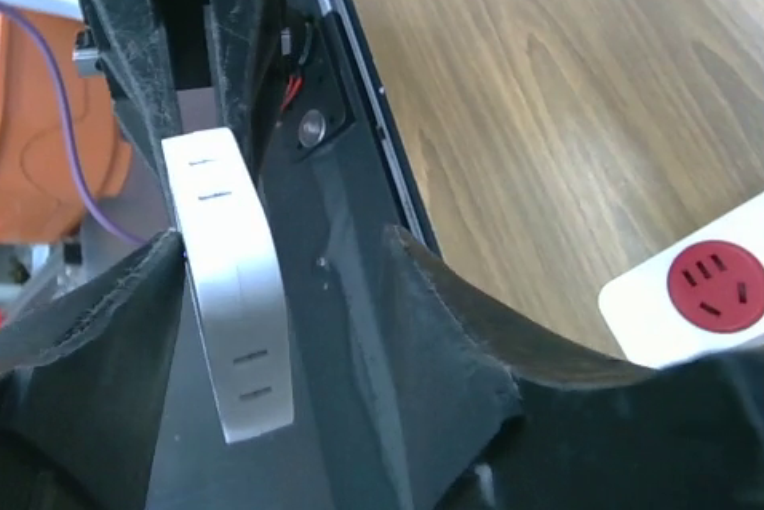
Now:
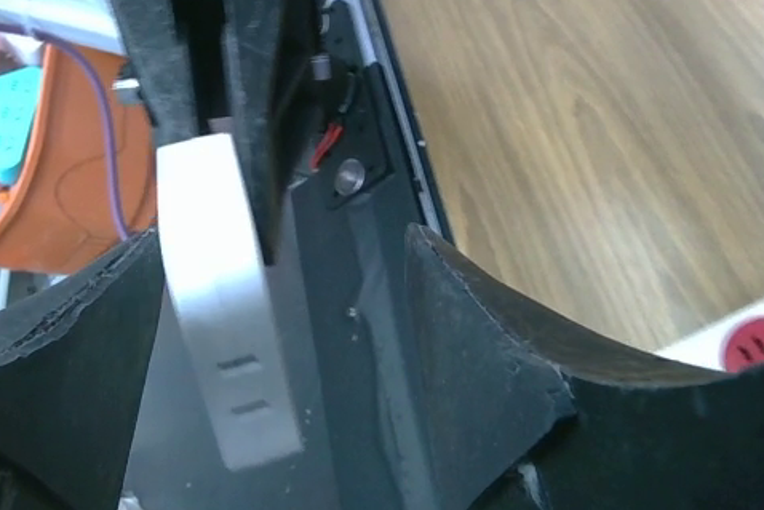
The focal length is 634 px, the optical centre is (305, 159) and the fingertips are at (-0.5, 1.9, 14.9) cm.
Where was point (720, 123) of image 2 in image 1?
[666, 55]
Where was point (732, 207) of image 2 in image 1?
[679, 137]
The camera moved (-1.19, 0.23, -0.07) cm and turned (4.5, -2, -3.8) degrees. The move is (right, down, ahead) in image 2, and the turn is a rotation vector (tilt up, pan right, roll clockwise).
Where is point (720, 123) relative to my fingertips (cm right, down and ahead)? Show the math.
Same point in image 1: (666, 55)
Lens distortion: small
Corrected for the turn = (666, 55) rotated by (-4.5, 2, 3.8) degrees = (697, 129)
Disparity in x = 697 - 720 = -23 px
Pixels from centre = 697 - 305 = 392 px
Depth = (focal length * move right - pixels from centre * move ahead) / disparity = (634 * (-1.19) - 392 * (-0.07)) / (-23) = (-754.46 - (-27.44)) / (-23) = -727.02 / (-23) = 31.6 cm
Right of the camera ~ 21.0 cm
Down from the camera ~ -1.8 cm
Offset = (right, down, depth) - fingertips = (21.0, -1.8, 31.6) - (-0.5, 1.9, 14.9) = (21.5, -3.7, 16.7) cm
Is that point where the fingertips would close? no
